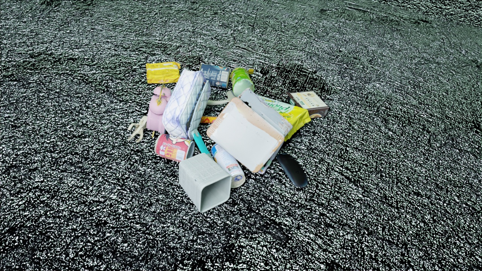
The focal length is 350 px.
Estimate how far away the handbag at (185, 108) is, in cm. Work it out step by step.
Edges: (190, 70), (174, 138)
Physical span parallel to the image plane ≈ 20.2 cm
Apparent span = sqrt((190 - 174)^2 + (138 - 70)^2) = 70 px
Distance = focal length * physical span / apparent span = 350 * 20.2 / 70 = 101.0 cm
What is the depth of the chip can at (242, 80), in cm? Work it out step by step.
Edges: (237, 67), (237, 96)
Physical span parallel to the image plane ≈ 10.2 cm
Apparent span = 96 - 67 = 29 px
Distance = focal length * physical span / apparent span = 350 * 10.2 / 29 = 123.1 cm
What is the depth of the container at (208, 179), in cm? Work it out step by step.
Edges: (189, 158), (222, 203)
Physical span parallel to the image plane ≈ 13.9 cm
Apparent span = sqrt((222 - 189)^2 + (203 - 158)^2) = 56 px
Distance = focal length * physical span / apparent span = 350 * 13.9 / 56 = 86.9 cm
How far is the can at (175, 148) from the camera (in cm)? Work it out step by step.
Edges: (155, 143), (193, 153)
Physical span parallel to the image plane ≈ 10.8 cm
Apparent span = sqrt((193 - 155)^2 + (153 - 143)^2) = 39 px
Distance = focal length * physical span / apparent span = 350 * 10.8 / 39 = 96.9 cm
